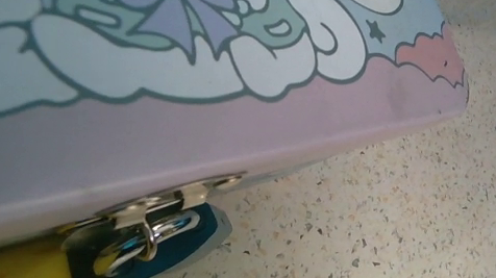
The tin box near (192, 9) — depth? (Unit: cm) ~5.9 cm.
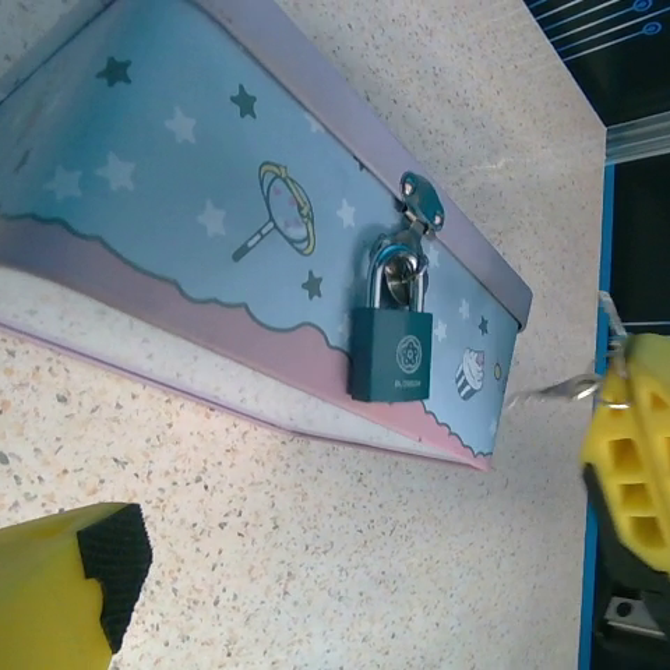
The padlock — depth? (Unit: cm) ~14.0 cm.
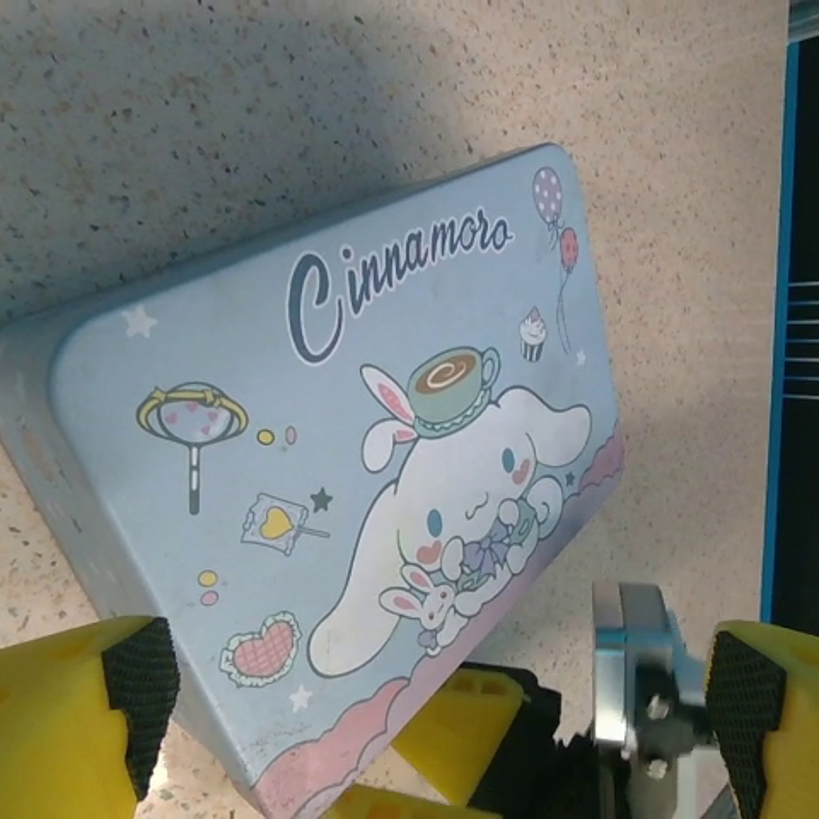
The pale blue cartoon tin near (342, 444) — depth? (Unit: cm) ~15.6 cm.
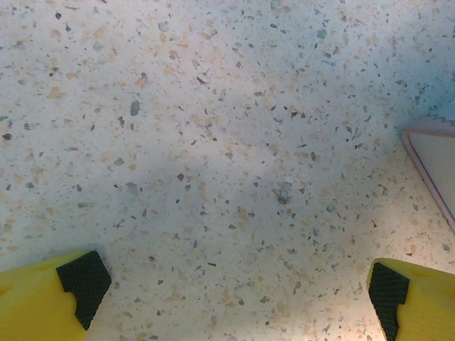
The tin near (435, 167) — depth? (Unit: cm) ~11.0 cm.
